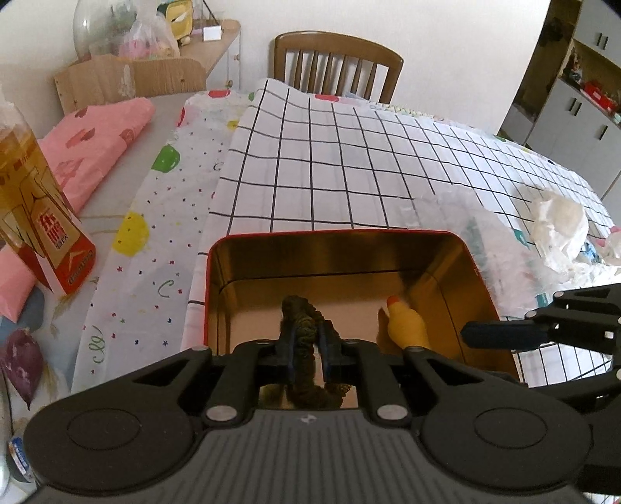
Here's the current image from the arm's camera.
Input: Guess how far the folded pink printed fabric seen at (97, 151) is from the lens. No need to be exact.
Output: The scene depth at the folded pink printed fabric seen at (97, 151) is 11 inches.
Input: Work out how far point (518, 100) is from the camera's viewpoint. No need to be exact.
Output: The scene depth at point (518, 100) is 79 inches.
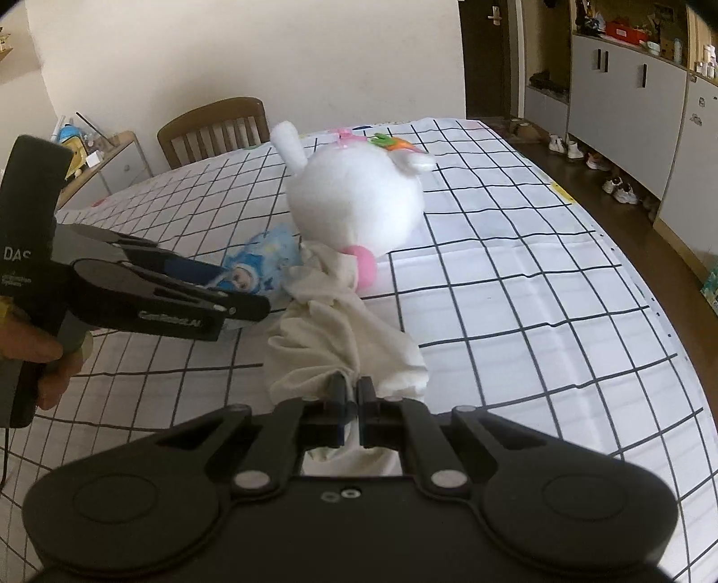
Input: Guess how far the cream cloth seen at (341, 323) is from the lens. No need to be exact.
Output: The scene depth at the cream cloth seen at (341, 323) is 6 inches.
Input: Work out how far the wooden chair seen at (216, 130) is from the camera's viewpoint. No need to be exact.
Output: The scene depth at the wooden chair seen at (216, 130) is 40 inches.
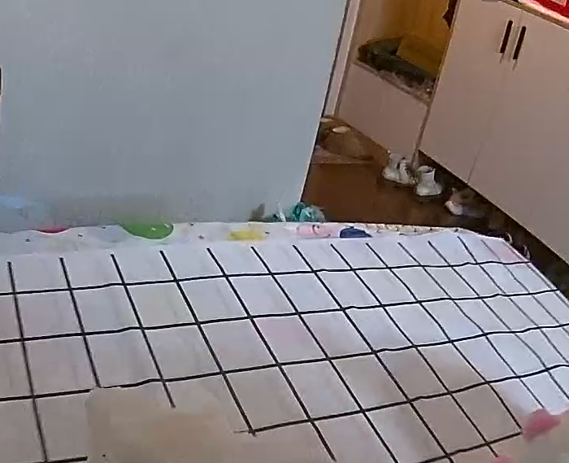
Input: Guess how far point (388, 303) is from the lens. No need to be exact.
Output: The scene depth at point (388, 303) is 19 inches.
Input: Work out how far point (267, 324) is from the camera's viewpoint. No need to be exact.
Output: The scene depth at point (267, 324) is 16 inches.
